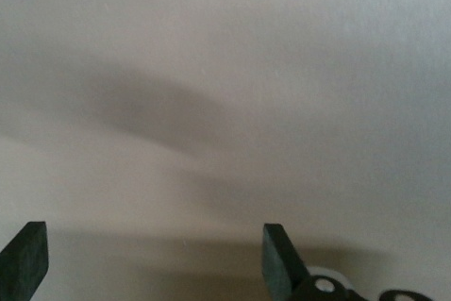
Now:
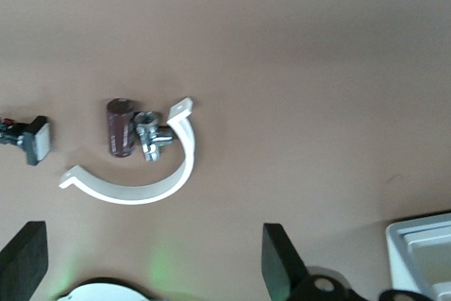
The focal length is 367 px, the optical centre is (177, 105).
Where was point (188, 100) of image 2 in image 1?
out of view
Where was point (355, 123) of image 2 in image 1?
hidden
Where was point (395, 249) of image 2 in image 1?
out of view
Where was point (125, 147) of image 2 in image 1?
out of view
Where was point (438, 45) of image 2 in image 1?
[141, 150]
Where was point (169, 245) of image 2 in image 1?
out of view
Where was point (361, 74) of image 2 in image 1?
[37, 155]
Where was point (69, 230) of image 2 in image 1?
out of view
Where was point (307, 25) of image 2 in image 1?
out of view
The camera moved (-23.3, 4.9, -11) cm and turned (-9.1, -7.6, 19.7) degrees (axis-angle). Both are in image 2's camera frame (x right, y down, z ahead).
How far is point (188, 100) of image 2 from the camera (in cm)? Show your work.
Same point in image 1: out of view, so can't triangulate
Depth: about 38.6 cm
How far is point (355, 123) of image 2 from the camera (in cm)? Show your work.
Same point in image 1: hidden, so can't triangulate
Depth: about 39.7 cm
